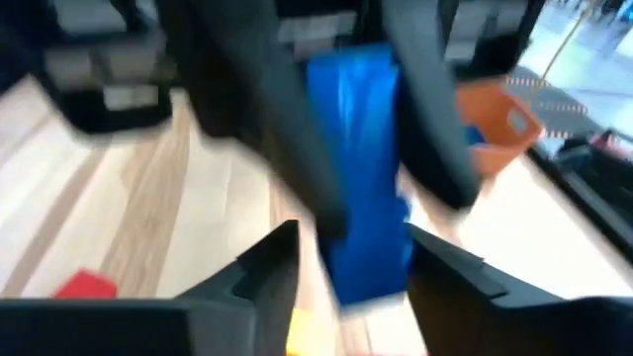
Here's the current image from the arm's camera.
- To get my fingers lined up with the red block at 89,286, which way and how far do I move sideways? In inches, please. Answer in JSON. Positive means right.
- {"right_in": -6.7}
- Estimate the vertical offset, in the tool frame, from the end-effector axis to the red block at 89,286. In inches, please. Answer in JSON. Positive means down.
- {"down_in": 3.5}
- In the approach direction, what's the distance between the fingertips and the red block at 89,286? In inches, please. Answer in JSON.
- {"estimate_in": 3.2}
